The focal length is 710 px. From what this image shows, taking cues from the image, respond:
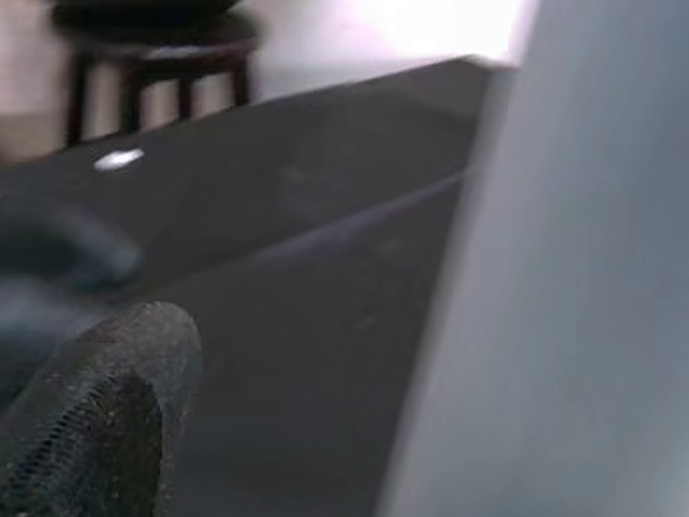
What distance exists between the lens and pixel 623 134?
7.0 cm

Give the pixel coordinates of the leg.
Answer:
(620, 263)

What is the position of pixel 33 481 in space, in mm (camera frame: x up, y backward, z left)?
(-20, -63, 28)

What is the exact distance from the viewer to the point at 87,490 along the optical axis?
2.72 inches

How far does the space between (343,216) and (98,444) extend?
0.427 m

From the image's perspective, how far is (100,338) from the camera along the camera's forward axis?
0.083m

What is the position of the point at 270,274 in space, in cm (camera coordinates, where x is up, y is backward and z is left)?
(-0.9, -41.9, 4.4)

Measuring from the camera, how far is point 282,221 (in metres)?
0.475

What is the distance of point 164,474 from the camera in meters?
0.088

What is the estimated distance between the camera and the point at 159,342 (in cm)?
9.1

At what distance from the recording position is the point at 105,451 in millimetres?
73

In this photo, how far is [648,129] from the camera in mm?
69

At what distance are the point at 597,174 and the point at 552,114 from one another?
0.020m
